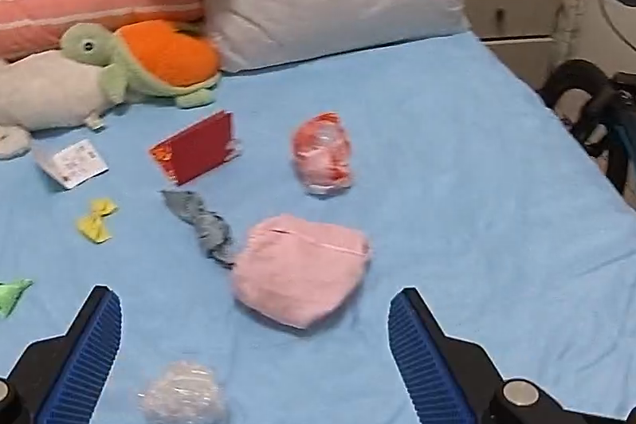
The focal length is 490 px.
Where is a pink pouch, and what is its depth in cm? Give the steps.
Pixel: (296, 269)
Endpoints: (242, 251), (353, 288)
Size in pixels = √((353 - 242)² + (288 - 251)²) = 117 px
True size ≈ 11.3 cm
Depth = focal length · true size / size in pixels = 490 · 11.3 / 117 = 47.3 cm
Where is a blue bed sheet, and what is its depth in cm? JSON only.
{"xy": [478, 204], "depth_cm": 56.4}
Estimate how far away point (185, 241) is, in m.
0.56
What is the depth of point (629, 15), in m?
1.01
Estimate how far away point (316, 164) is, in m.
0.58
